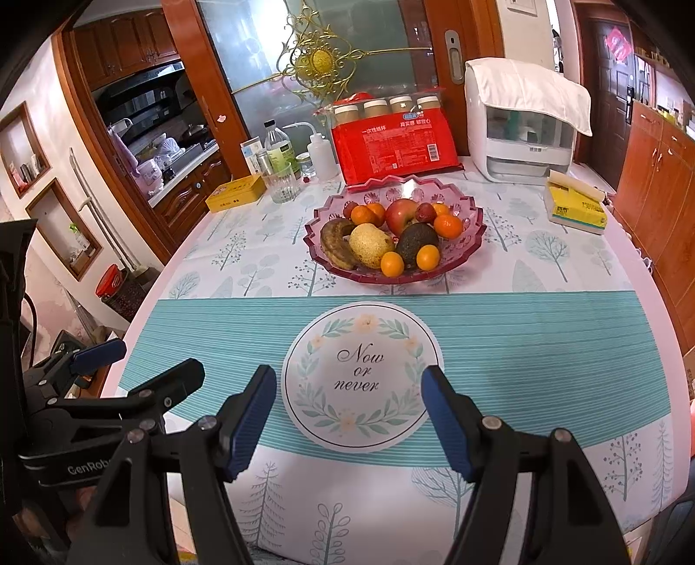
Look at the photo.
<question>How far does the spot at <203, 95> sit from the spot at <544, 268>? In inches, please.</question>
<answer>roughly 39.5 inches</answer>
<question>From where this photo was taken, how far away is the spot at <203, 95>? In inches, please.</question>
<answer>Approximately 22.1 inches.</answer>
<question>Looking from the camera, how much further away is the spot at <518, 136> than the spot at <467, 469>? In inches, please.</question>
<answer>13.2 inches farther.</answer>
<question>From where the camera sits, does the spot at <200, 200> lie nearer than the spot at <544, 268>? Return a boolean.</question>
<answer>False</answer>
<question>How far does the spot at <277, 437> lie from the point of view of this shot? In inches, please.</question>
<answer>11.0 inches.</answer>
<question>Is the separation between the spot at <392, 276> and the camera under 20 inches? Return a boolean.</question>
<answer>True</answer>
<question>distance the spot at <277, 437> and the spot at <518, 136>
In inches, please.</question>
<answer>27.1 inches or so.</answer>
